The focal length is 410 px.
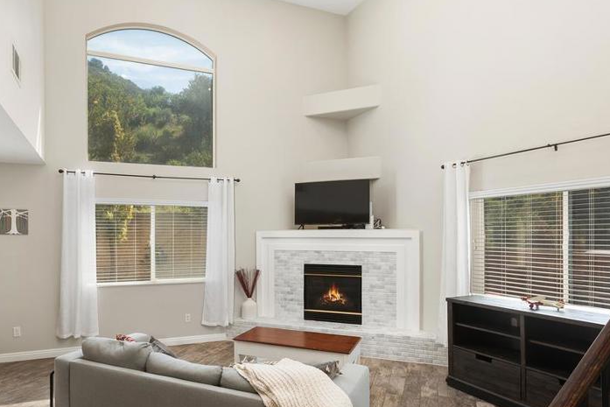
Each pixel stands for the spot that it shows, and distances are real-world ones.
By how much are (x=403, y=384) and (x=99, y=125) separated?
479cm

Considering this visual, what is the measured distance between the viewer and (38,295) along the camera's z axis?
453cm

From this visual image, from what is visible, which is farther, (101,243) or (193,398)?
(101,243)

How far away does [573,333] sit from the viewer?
12.1 feet

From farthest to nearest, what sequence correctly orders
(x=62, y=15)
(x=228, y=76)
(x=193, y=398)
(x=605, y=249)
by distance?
(x=228, y=76)
(x=62, y=15)
(x=605, y=249)
(x=193, y=398)

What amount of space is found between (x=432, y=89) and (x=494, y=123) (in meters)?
1.00

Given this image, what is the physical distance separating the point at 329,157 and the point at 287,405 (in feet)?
15.9

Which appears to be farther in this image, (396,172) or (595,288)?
(396,172)

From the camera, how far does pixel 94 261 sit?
4786mm

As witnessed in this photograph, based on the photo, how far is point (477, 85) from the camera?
189 inches

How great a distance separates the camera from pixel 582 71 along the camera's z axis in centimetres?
388

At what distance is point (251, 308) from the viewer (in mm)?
5686

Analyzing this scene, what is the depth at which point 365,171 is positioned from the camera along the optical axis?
586 centimetres

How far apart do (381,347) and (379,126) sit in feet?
9.91

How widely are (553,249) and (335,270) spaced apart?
2468 millimetres

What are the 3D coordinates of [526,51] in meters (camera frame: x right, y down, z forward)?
(2.06, -1.43, 4.36)

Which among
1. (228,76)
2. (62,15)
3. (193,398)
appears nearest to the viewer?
(193,398)

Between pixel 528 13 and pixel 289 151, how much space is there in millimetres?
3216

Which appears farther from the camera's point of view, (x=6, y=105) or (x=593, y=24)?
(x=593, y=24)

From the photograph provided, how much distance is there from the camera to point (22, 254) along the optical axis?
14.7 feet

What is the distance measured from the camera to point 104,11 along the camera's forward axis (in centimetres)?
528

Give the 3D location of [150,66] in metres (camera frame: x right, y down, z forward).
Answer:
(-2.18, -1.92, 5.68)

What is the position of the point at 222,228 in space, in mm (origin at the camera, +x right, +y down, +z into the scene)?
(-1161, 360, 5598)
